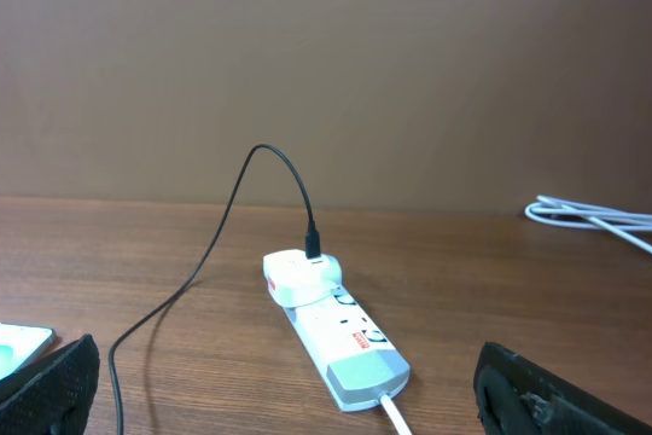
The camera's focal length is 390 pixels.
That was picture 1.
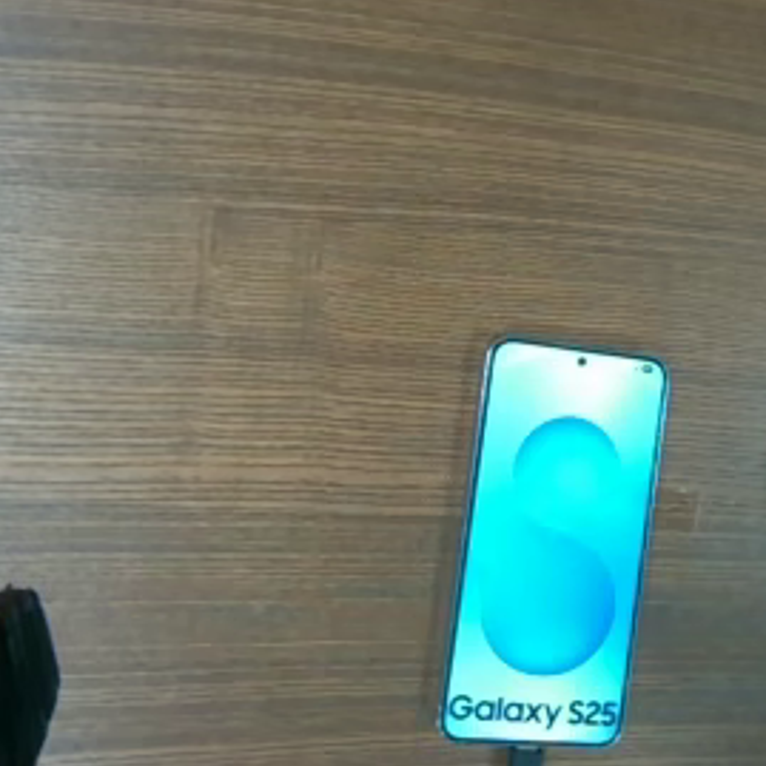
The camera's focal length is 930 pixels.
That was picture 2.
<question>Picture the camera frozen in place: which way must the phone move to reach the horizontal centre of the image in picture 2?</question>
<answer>Left.</answer>
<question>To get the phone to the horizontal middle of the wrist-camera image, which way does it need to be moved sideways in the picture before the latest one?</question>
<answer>Right.</answer>
